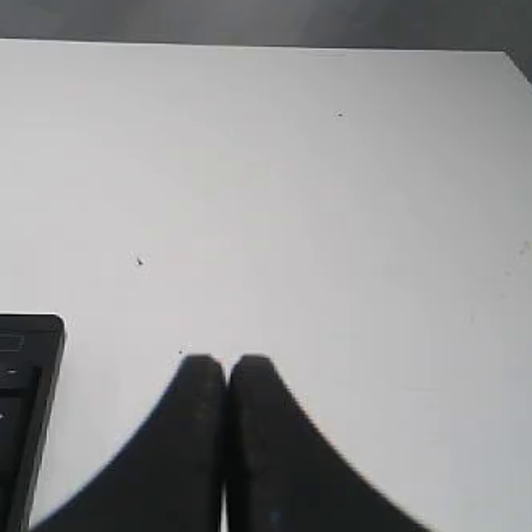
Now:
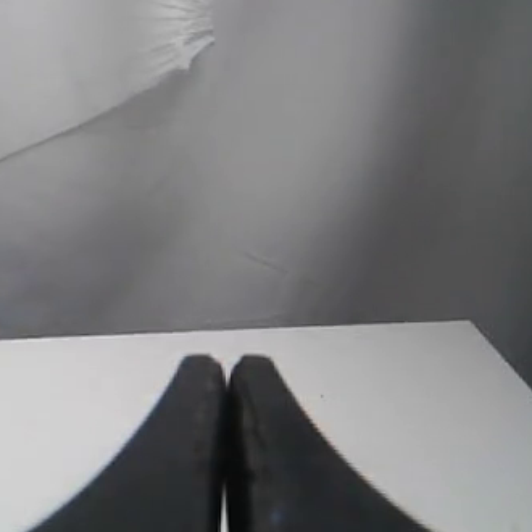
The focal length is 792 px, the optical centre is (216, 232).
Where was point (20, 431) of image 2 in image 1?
[24, 124]
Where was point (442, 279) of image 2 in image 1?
[478, 12]
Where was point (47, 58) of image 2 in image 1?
out of view
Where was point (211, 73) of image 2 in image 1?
out of view
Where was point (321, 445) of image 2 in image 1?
on the gripper
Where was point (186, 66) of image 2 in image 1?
out of view
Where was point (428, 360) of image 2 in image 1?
[454, 87]
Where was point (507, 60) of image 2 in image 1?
out of view
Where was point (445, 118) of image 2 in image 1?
out of view
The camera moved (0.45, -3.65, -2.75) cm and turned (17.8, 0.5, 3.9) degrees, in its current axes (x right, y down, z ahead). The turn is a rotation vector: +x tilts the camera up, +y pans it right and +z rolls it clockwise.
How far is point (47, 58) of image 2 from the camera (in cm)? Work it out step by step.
In image 1: out of view, so can't triangulate
Estimated depth: about 87.5 cm
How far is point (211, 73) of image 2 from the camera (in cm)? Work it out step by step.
In image 1: out of view, so can't triangulate
Estimated depth: about 89.3 cm
